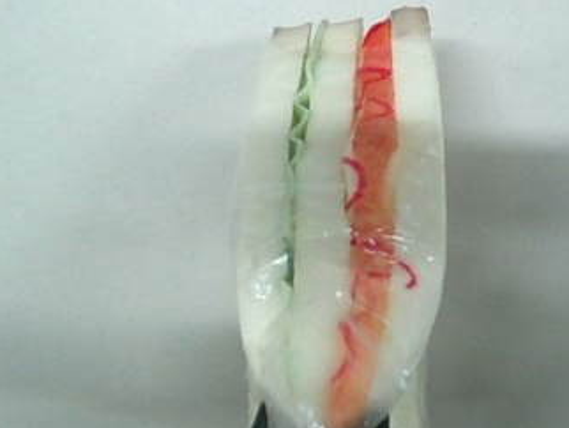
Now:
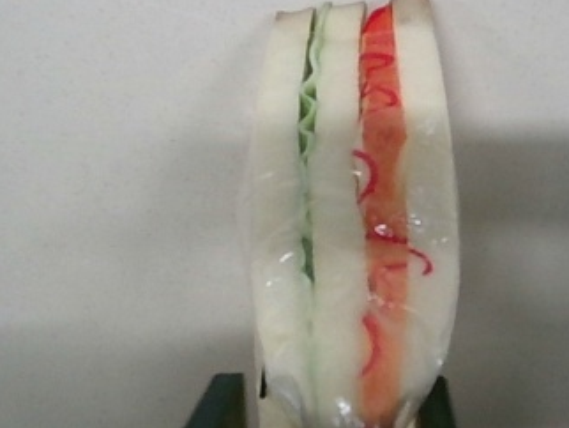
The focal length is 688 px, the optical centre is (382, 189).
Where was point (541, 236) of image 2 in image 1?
[554, 244]
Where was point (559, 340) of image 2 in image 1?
[567, 334]
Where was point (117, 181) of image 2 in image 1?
[194, 189]
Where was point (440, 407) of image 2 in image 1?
on the gripper
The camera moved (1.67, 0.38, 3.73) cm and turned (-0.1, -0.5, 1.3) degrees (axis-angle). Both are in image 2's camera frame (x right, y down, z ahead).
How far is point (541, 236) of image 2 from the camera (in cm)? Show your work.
Match in image 1: (554, 244)
Lens distortion: small
Corrected for the turn = (554, 244) rotated by (0.1, 0.5, -1.3) degrees = (562, 239)
Shift in x = 562 - 541 = 21 px
Pixels from centre = 562 - 382 = 180 px
Depth = (focal length · move right - pixels from centre · move ahead) / shift = (688 · 1.67 - 180 · 3.73) / 21 = (1148.96 - 671.4) / 21 = 477.56 / 21 = 22.7 cm
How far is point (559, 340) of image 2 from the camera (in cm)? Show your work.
Match in image 1: (567, 334)
Lens distortion: small
Corrected for the turn = (567, 334) rotated by (0.1, 0.5, -1.3) degrees = (577, 329)
Shift in x = 577 - 559 = 18 px
Pixels from centre = 577 - 382 = 195 px
Depth = (focal length · move right - pixels from centre · move ahead) / shift = (688 · 1.67 - 195 · 3.73) / 18 = (1148.96 - 727.35) / 18 = 421.61 / 18 = 23.4 cm
